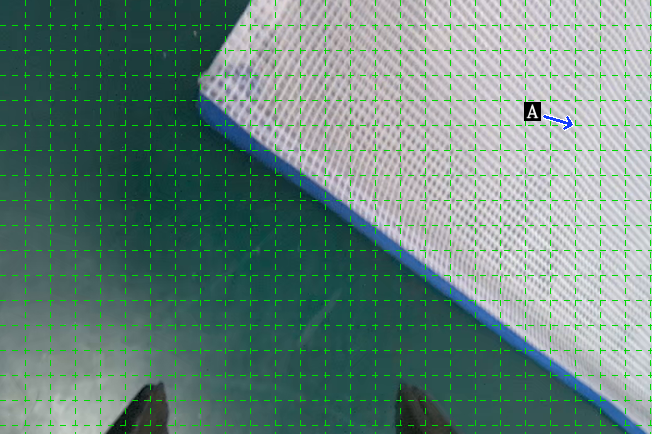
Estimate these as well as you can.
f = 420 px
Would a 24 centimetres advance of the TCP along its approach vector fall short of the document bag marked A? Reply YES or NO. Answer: NO
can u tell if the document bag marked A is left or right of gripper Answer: right
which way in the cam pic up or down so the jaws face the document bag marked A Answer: up
